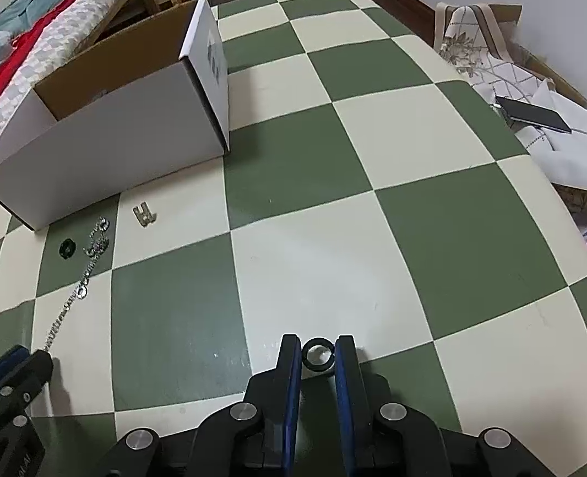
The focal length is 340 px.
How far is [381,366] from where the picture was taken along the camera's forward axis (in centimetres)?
12.2

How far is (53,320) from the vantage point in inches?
6.51

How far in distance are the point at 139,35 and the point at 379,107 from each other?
196 mm

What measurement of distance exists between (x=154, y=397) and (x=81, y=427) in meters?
0.052

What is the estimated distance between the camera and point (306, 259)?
152 mm

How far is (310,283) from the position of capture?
146mm

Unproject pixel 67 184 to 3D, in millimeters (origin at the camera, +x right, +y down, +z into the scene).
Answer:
(-148, -37, 185)

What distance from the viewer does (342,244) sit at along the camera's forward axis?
0.153m

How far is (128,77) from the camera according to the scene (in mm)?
242

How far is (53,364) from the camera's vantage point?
15.0 cm

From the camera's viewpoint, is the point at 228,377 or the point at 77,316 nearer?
the point at 228,377

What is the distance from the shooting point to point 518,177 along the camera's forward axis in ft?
0.502

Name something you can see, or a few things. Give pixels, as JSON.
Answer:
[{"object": "dark ring", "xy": [318, 354]}]

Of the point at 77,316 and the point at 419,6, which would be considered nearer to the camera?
the point at 77,316

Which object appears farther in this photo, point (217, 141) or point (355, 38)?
point (355, 38)

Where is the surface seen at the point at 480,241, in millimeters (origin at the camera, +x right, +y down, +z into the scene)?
(86, 0, 139)

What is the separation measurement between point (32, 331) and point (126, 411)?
0.098 m
